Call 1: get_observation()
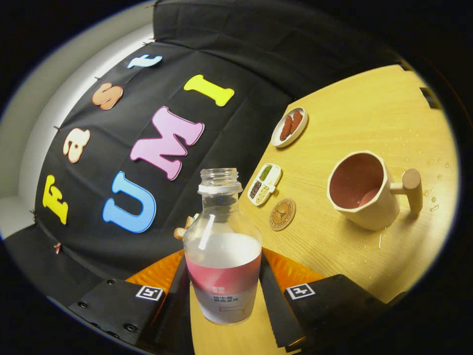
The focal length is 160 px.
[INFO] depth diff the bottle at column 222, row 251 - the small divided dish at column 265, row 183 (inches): -19
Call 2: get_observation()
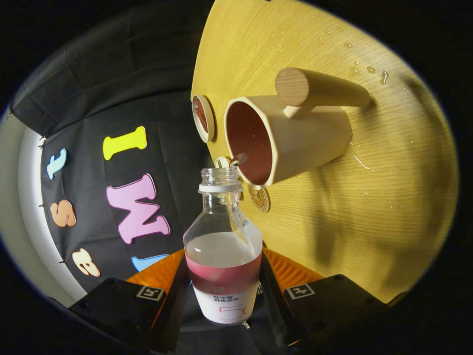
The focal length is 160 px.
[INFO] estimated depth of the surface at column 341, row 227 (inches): 8
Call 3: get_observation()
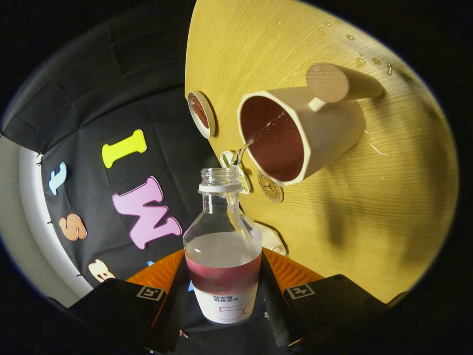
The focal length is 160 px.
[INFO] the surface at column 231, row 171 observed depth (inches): 4
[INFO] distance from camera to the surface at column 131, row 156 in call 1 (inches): 27
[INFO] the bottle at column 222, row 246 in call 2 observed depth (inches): 4
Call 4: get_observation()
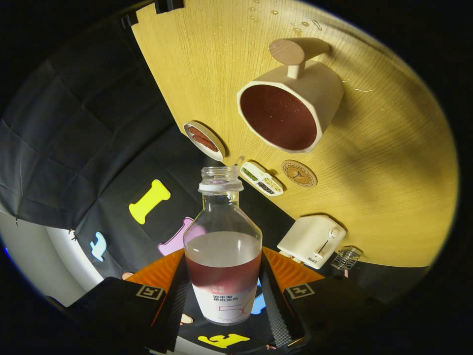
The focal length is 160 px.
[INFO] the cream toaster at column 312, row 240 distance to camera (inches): 16
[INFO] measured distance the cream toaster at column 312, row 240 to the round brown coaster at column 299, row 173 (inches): 9
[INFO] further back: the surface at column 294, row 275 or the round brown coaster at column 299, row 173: round brown coaster at column 299, row 173
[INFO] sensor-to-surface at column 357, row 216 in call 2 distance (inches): 6
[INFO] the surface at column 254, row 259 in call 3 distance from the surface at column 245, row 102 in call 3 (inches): 5
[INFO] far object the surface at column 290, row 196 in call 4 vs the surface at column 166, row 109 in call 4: surface at column 166, row 109 in call 4
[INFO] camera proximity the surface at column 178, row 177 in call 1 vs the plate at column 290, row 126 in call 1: plate at column 290, row 126 in call 1
